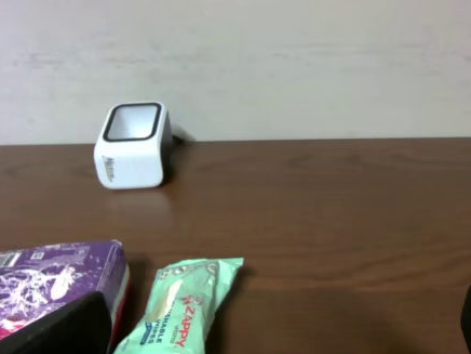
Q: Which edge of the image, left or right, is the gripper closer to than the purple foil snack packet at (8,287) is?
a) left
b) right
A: b)
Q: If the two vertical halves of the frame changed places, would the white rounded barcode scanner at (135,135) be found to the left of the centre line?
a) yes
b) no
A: b)
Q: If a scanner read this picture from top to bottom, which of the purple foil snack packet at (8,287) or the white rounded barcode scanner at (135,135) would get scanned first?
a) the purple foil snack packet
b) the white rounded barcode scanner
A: b)
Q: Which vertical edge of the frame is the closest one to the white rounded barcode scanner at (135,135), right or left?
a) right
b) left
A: b)
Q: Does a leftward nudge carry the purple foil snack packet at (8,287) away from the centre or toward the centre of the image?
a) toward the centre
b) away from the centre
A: b)
